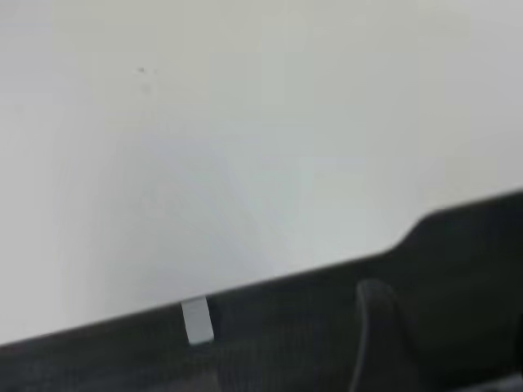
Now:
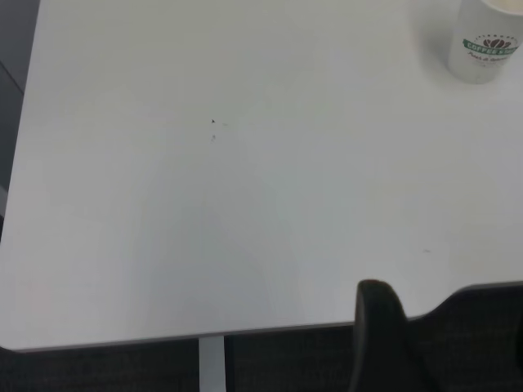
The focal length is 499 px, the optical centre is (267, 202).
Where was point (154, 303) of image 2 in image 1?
[116, 279]
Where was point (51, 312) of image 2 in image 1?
[9, 305]
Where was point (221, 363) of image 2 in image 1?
[201, 301]
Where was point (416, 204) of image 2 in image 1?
[372, 136]
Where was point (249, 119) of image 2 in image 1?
[186, 65]
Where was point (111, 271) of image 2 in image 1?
[65, 253]
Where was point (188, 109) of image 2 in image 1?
[116, 63]
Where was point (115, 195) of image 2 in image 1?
[53, 170]
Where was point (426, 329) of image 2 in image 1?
hidden
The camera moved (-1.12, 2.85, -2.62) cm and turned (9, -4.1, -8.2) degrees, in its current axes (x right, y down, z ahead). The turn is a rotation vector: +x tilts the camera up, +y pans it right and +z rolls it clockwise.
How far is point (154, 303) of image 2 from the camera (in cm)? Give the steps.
In image 1: (116, 279)
Lens distortion: small
Corrected for the turn = (116, 279) rotated by (-9, 4.1, 8.2) degrees = (135, 339)
Disparity in y = 339 − 303 = 36 px
Pixels from centre = 339 − 202 = 137 px
Depth = (focal length × move down − pixels from centre × move ahead) / disparity = (499 × 2.85 − 137 × (-2.62)) / 36 = (1422.15 − (-358.94)) / 36 = 1781.09 / 36 = 49.5 cm
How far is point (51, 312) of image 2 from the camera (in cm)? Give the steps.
In image 1: (9, 305)
Lens distortion: small
Corrected for the turn = (9, 305) rotated by (-9, 4.1, 8.2) degrees = (26, 348)
Disparity in y = 348 − 312 = 36 px
Pixels from centre = 348 − 202 = 146 px
Depth = (focal length × move down − pixels from centre × move ahead) / disparity = (499 × 2.85 − 146 × (-2.62)) / 36 = (1422.15 − (-382.52)) / 36 = 1804.67 / 36 = 50.1 cm
